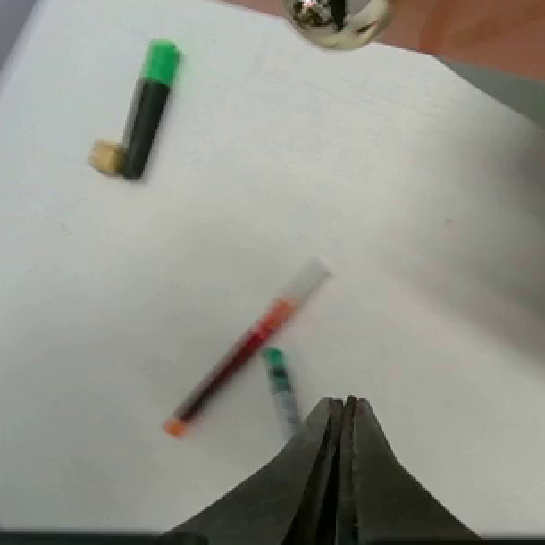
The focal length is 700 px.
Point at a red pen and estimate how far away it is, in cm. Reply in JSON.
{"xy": [315, 274], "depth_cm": 39.4}
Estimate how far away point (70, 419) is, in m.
0.492
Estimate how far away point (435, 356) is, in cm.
33.7
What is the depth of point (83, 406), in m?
0.487
